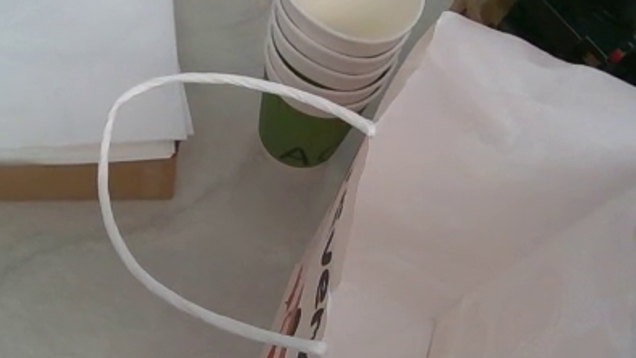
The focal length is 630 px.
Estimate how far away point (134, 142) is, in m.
0.428
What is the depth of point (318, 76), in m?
0.387
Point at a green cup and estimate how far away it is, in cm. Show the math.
Position in the image: (297, 137)
Endpoints: (260, 122), (335, 150)
Size in the image = sqrt((335 - 260)^2 + (150 - 122)^2) = 80 px
Actual size: about 6.0 cm
Distance = focal length * actual size / size in the image = 630 * 6.0 / 80 = 47.2 cm
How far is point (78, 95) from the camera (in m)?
0.439
